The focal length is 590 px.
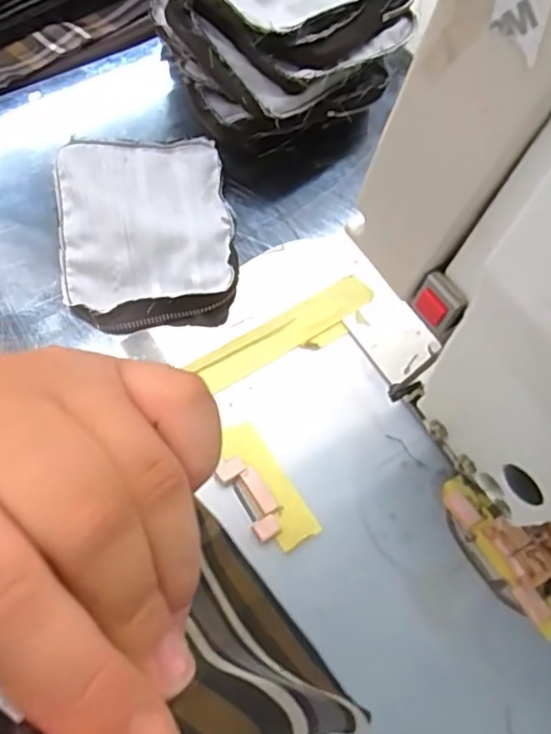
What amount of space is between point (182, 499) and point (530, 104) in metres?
0.133

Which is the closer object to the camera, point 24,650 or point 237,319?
point 24,650

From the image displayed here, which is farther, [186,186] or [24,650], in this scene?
[186,186]

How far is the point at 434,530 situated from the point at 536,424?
5.63 inches

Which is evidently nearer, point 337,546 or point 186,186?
point 337,546

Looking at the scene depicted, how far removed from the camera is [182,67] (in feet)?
1.332

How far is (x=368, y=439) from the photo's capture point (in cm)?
35.5

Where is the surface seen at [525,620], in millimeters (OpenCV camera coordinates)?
(127, 131, 327)

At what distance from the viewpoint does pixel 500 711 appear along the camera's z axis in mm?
306

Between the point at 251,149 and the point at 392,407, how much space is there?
0.697 feet

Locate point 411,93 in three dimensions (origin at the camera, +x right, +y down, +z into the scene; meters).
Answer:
(0.041, -0.084, 0.184)

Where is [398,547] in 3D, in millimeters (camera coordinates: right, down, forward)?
(64, 97, 331)

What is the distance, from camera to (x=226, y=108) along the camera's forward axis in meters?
0.414

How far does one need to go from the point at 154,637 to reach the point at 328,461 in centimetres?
21.7

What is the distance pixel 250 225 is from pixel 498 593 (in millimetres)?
265

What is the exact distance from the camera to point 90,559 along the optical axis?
12.2 cm

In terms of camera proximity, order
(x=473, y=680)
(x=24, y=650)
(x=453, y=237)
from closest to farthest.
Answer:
(x=24, y=650), (x=453, y=237), (x=473, y=680)

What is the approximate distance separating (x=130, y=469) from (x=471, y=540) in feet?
0.836

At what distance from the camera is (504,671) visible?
314 mm

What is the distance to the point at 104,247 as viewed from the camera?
0.362 meters

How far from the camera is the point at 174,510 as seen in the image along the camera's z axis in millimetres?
142

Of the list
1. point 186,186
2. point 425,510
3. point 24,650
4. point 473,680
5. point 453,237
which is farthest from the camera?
point 186,186

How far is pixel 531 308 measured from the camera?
0.180m
